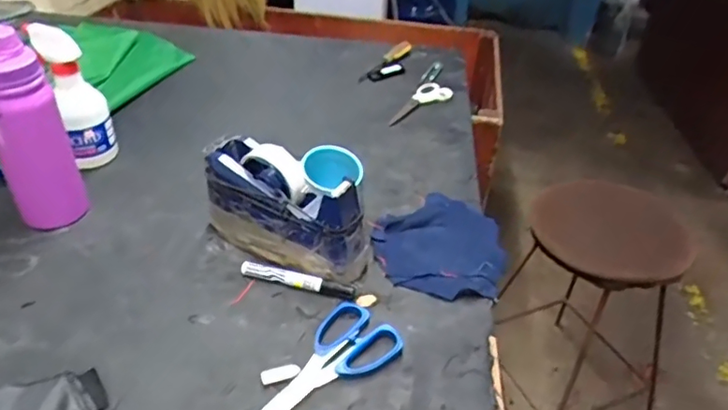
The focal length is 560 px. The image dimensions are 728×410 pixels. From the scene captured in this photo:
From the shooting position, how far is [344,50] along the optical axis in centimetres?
112.6

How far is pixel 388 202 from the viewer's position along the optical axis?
2.556ft

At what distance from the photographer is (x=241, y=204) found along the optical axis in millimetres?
647

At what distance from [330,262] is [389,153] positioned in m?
0.255

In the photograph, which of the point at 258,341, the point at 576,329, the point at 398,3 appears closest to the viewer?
the point at 258,341

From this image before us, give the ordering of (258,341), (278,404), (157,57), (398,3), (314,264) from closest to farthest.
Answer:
1. (278,404)
2. (258,341)
3. (314,264)
4. (157,57)
5. (398,3)

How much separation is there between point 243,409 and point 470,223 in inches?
14.21

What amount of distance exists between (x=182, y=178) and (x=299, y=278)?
0.272 meters

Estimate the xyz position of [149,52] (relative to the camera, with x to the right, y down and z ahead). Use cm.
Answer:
(-39.8, -28.2, 104.4)

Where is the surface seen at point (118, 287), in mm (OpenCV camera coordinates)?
(-271, 91, 621)

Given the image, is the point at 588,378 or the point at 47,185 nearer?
the point at 47,185

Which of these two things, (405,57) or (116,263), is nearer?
(116,263)

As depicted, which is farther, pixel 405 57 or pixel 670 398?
pixel 670 398

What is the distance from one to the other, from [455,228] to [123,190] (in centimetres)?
44.8

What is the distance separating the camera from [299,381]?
535 millimetres

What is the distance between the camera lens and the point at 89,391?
511 mm

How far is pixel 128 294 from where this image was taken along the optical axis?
2.018ft

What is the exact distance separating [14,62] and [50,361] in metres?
0.312

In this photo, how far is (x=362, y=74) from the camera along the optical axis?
106.3cm

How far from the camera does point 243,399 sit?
52.7 centimetres

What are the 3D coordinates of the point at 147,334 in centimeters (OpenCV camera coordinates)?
(-22.2, 13.3, 57.8)

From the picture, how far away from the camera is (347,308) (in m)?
0.607

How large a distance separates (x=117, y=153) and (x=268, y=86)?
0.984 ft
